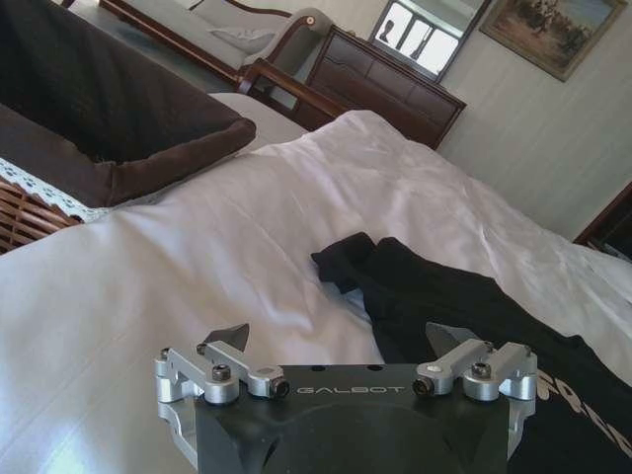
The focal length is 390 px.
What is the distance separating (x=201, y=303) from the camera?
0.835 ft

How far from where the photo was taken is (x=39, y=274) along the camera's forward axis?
0.198 metres

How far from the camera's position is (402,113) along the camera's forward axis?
114.70 inches

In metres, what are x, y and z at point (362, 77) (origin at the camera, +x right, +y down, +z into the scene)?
(0.336, -1.216, 2.875)

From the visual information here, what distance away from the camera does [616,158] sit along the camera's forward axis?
3.118 meters

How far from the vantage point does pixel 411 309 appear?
0.385 meters

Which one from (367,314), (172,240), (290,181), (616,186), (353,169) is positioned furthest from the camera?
(616,186)

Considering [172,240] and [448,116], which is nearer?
[172,240]

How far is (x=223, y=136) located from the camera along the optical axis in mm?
448

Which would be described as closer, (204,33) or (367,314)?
(367,314)

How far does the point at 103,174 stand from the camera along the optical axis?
0.275m

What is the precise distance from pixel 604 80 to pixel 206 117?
352.1 cm

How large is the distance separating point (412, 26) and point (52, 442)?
138.23 inches

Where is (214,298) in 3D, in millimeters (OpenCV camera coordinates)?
(-70, 39, 266)

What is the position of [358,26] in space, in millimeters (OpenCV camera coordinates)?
(337, -1752, 3146)

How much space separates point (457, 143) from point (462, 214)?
271.6cm

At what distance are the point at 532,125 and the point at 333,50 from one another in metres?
1.731

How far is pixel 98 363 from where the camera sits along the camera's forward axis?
175 millimetres

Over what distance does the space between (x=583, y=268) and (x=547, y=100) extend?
2366 millimetres

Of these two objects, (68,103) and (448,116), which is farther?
(448,116)

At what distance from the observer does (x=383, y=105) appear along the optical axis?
114.95 inches

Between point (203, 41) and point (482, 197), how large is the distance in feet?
7.803

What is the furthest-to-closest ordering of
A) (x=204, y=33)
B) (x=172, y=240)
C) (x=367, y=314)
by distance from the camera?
(x=204, y=33)
(x=367, y=314)
(x=172, y=240)
